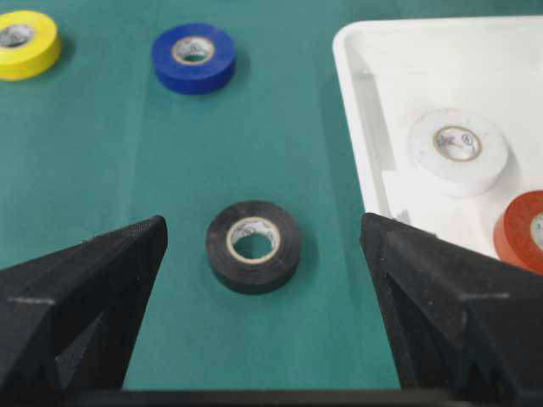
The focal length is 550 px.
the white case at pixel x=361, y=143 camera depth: 0.409 m
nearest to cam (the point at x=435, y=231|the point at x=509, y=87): the point at x=435, y=231
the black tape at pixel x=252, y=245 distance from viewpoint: 0.403 m
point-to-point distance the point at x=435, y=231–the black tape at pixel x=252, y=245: 0.136 m
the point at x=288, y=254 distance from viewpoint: 0.379 m
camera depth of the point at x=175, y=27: 0.512 m
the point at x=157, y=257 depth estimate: 0.150 m
